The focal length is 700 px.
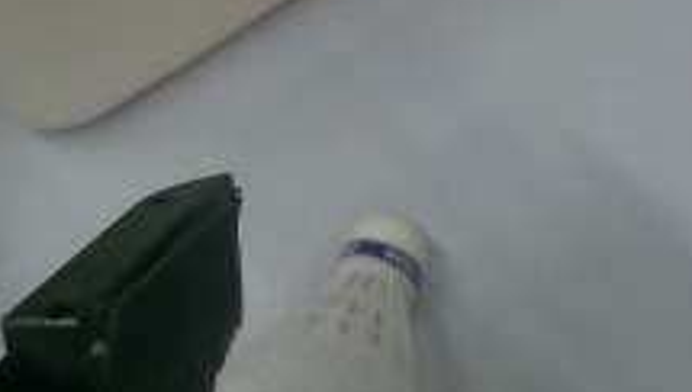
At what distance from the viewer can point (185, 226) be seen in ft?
0.271

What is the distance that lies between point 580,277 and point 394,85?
98 mm

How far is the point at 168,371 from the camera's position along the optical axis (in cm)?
7.7

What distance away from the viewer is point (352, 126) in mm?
253

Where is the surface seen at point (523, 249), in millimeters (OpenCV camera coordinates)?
(58, 17, 224)

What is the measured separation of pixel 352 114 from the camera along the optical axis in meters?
0.255

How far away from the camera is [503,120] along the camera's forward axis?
0.806 ft

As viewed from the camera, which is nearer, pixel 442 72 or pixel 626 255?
pixel 626 255

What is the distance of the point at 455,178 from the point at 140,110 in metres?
0.118

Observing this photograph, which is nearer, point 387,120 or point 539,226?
point 539,226

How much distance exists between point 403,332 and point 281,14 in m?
0.144

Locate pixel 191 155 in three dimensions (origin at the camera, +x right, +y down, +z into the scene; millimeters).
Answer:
(-53, -14, 256)

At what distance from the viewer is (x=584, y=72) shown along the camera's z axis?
0.822 ft

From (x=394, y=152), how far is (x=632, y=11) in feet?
0.366

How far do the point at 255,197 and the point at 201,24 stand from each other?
64 mm

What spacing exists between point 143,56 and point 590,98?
15.7cm

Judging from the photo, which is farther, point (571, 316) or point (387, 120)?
point (387, 120)

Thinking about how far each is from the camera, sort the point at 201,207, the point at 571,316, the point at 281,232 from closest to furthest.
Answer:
the point at 201,207 < the point at 571,316 < the point at 281,232

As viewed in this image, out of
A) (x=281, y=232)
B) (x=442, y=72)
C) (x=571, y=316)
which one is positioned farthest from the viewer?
(x=442, y=72)

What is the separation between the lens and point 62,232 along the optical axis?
0.816 ft

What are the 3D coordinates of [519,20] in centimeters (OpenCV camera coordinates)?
(6.8, -6.8, 26.4)

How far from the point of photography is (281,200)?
0.799 feet

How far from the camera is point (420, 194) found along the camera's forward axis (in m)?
0.237
